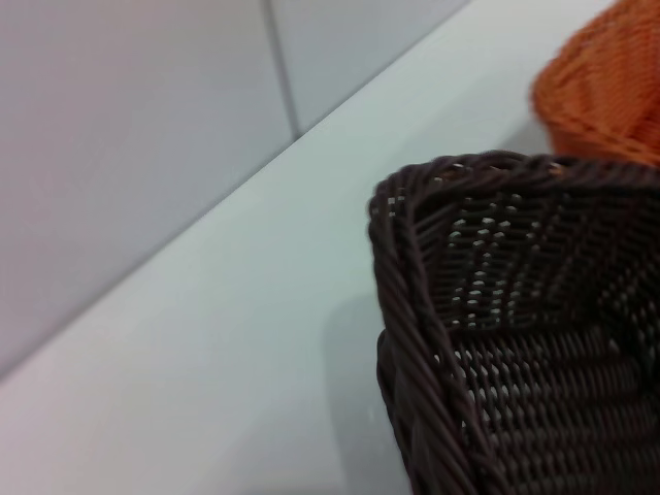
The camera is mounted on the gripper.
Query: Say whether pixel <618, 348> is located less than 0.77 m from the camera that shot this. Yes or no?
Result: yes
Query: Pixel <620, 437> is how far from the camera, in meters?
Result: 0.350 m
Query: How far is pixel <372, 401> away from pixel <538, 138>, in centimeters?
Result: 25.6 cm
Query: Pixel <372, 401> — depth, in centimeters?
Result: 38.3 cm
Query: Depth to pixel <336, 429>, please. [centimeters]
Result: 37.5 cm
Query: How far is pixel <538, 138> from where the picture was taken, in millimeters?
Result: 499 mm
